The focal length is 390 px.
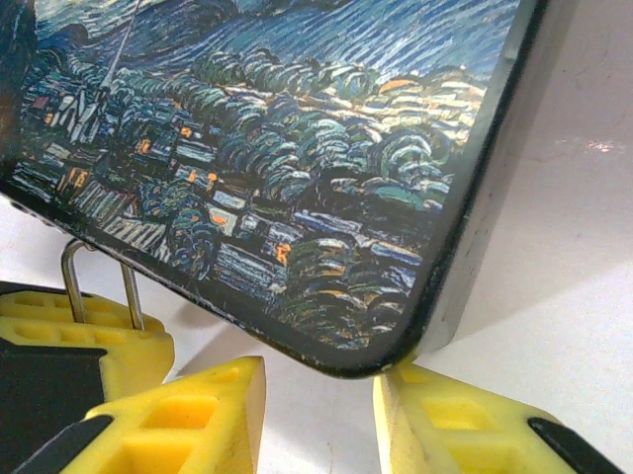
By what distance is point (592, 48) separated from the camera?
0.451 ft

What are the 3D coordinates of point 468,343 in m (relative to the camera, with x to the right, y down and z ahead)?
(0.053, 0.037, 0.131)

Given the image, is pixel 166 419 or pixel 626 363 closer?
pixel 166 419

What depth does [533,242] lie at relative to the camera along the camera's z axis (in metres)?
0.131

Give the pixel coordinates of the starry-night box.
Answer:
(298,148)

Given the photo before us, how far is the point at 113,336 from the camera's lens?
14.7 cm

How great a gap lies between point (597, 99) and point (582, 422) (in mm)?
106

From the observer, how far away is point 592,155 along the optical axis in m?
0.129

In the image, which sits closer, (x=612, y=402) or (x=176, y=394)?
(x=176, y=394)

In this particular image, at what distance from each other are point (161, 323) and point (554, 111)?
181 mm

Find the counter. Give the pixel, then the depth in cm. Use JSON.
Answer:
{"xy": [584, 297], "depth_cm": 12.1}

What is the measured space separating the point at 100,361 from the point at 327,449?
8.6 centimetres

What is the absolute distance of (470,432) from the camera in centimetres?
6.0

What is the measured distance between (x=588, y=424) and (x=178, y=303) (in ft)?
0.547

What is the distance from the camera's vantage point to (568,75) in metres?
0.139

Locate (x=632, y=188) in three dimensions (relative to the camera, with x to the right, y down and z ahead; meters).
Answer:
(0.102, -0.015, 0.122)

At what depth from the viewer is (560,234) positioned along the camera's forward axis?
128mm

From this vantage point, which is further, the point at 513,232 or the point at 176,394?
the point at 513,232

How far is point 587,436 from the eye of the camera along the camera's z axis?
112 mm
